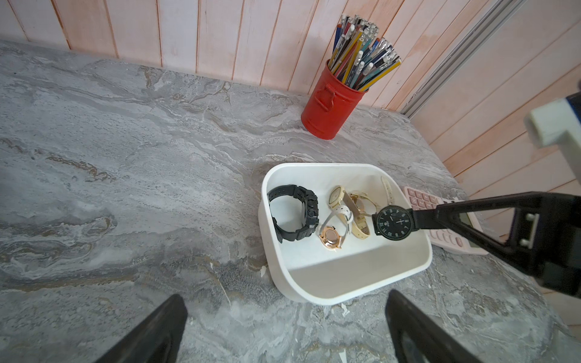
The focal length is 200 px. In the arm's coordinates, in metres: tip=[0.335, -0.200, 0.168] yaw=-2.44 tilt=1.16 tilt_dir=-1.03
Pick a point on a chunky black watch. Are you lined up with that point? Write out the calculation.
Chunky black watch: pixel (310, 212)
Where the gripper would land, going straight down: (233, 331)
Error right in the image: about 0.072 m
Error up in the image: about 0.117 m
Image right, in the arm's axes = (cos(yaw), sin(yaw)) = (cos(-2.44), sin(-2.44)) = (-0.764, -0.645)
Image up, in the arm's axes = (-sin(yaw), cos(yaw)) = (0.645, -0.764)
Move = error right * image right + error up * image up = 0.072 * (-0.764, -0.645) + 0.117 * (0.645, -0.764) = (0.020, -0.136) m
Target = tip + move = (0.335, -0.200) + (0.020, -0.136) = (0.355, -0.336) m
Length of the move = sqrt(0.020^2 + (-0.136)^2) = 0.137 m
Lined up (within 0.02 m)? 0.137 >= 0.02, so no
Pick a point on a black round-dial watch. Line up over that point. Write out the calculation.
Black round-dial watch: pixel (392, 223)
Where the gripper would land, going straight down: (233, 331)
Error right in the image: about 0.156 m
Error up in the image: about 0.097 m
Image right, in the arm's axes = (cos(yaw), sin(yaw)) = (cos(-2.44), sin(-2.44)) = (-0.764, -0.645)
Image up, in the arm's axes = (-sin(yaw), cos(yaw)) = (0.645, -0.764)
Move = error right * image right + error up * image up = 0.156 * (-0.764, -0.645) + 0.097 * (0.645, -0.764) = (-0.057, -0.175) m
Target = tip + move = (0.335, -0.200) + (-0.057, -0.175) = (0.278, -0.375) m
Length of the move = sqrt((-0.057)^2 + (-0.175)^2) = 0.184 m
Lined up to begin with (within 0.02 m)? 0.184 >= 0.02, so no
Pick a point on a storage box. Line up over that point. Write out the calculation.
Storage box: pixel (346, 292)
Where the gripper would land, going straight down: (233, 331)
Error right in the image: about 0.097 m
Error up in the image: about 0.028 m
Image right, in the arm's axes = (cos(yaw), sin(yaw)) = (cos(-2.44), sin(-2.44)) = (-0.764, -0.645)
Image up, in the arm's axes = (-sin(yaw), cos(yaw)) = (0.645, -0.764)
Move = error right * image right + error up * image up = 0.097 * (-0.764, -0.645) + 0.028 * (0.645, -0.764) = (-0.056, -0.084) m
Target = tip + move = (0.335, -0.200) + (-0.056, -0.084) = (0.279, -0.284) m
Length of the move = sqrt((-0.056)^2 + (-0.084)^2) = 0.101 m
Lined up to begin with (within 0.02 m)? 0.101 >= 0.02, so no
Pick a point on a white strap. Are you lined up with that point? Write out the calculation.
White strap: pixel (329, 236)
Where the gripper would land, going straight down: (233, 331)
Error right in the image: about 0.122 m
Error up in the image: about 0.114 m
Image right, in the arm's axes = (cos(yaw), sin(yaw)) = (cos(-2.44), sin(-2.44)) = (-0.764, -0.645)
Image up, in the arm's axes = (-sin(yaw), cos(yaw)) = (0.645, -0.764)
Move = error right * image right + error up * image up = 0.122 * (-0.764, -0.645) + 0.114 * (0.645, -0.764) = (-0.020, -0.166) m
Target = tip + move = (0.335, -0.200) + (-0.020, -0.166) = (0.315, -0.366) m
Length of the move = sqrt((-0.020)^2 + (-0.166)^2) = 0.167 m
Lined up (within 0.02 m)? 0.167 >= 0.02, so no
